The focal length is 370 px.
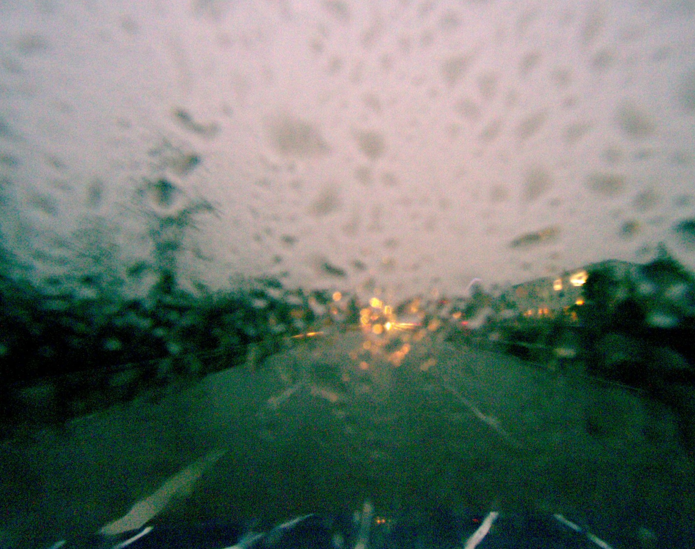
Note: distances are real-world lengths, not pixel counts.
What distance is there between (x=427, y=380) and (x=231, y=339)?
21.9m

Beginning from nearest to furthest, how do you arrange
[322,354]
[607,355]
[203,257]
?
[607,355] → [322,354] → [203,257]

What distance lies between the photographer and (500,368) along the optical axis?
11612mm

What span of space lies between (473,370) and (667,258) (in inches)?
2727

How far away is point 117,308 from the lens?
205 feet

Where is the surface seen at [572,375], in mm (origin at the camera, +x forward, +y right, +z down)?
(9741, 6361, 2809)

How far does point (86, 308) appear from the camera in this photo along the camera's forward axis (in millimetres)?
62861

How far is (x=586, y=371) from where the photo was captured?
9.72m

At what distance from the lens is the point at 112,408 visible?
8579 millimetres

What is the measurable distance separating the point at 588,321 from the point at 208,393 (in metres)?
36.8

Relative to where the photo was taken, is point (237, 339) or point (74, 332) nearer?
point (74, 332)

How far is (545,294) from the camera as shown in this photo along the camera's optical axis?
250 feet

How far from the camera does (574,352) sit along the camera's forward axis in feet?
35.9

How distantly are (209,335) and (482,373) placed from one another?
2144cm

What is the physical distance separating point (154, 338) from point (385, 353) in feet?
39.6

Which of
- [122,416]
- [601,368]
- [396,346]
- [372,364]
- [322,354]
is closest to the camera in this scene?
[122,416]

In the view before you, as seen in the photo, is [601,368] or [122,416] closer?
[122,416]

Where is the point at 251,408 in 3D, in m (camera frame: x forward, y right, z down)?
(7.52, -1.98, 2.79)

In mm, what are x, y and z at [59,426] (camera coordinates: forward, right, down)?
(7053, -5458, 2903)

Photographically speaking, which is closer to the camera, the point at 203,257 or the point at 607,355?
the point at 607,355

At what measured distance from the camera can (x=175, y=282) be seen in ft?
91.5

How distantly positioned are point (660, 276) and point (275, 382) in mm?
73421

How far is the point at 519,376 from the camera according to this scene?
392 inches
